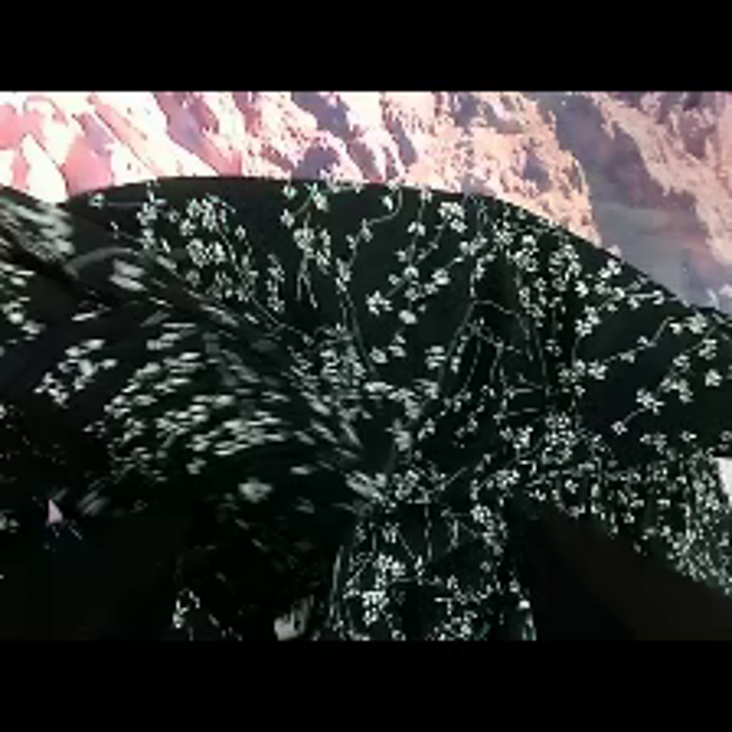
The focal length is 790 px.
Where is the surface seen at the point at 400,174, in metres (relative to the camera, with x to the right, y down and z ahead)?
(0.030, -0.104, 0.402)

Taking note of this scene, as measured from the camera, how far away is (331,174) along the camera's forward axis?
1.224ft

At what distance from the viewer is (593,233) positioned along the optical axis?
1.676ft

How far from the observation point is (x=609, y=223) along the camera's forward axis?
0.520 meters

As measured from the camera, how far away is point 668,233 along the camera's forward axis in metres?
0.565

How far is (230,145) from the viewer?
0.341m

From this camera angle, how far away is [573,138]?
495 millimetres

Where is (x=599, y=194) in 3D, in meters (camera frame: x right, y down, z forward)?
(0.169, -0.121, 0.514)

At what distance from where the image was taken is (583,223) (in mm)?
503

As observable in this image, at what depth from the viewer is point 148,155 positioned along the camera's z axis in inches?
12.49

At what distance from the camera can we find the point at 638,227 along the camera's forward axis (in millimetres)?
542
